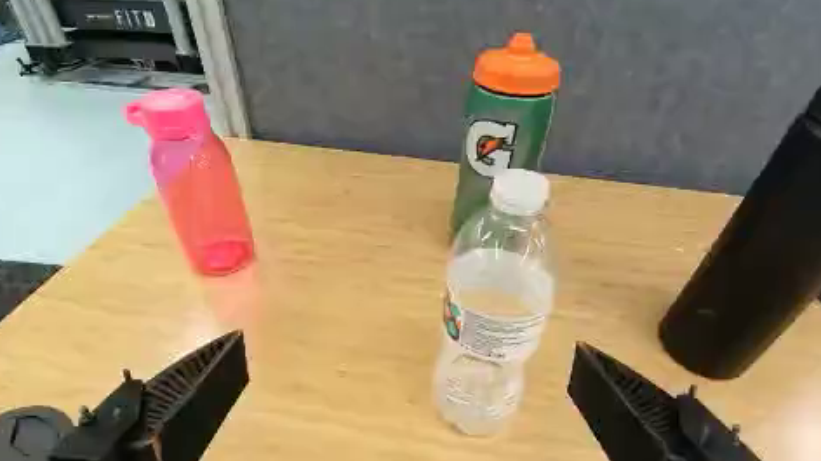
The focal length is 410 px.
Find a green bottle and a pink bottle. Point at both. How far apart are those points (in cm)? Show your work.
Green bottle: at (508, 108), depth ≈ 33.2 cm
Pink bottle: at (192, 167), depth ≈ 35.4 cm
Difference across the image ≈ 26.9 cm
Depth difference = 35.4 - 33.2 = 2.2 cm
Straight-line distance = √(difference across the image² + depth difference²) = √(26.9² + 2.2²) = 27.0 cm
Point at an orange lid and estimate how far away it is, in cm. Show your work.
Pixel: (520, 72)
Opposite edges: (475, 64), (559, 64)
Size in pixels = 559 - 475 = 84 px
Real size ≈ 6.6 cm
Depth = focal length × real size / size in pixels = 410 × 6.6 / 84 = 32.2 cm
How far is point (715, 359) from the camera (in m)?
0.340
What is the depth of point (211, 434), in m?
0.152
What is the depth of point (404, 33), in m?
0.552
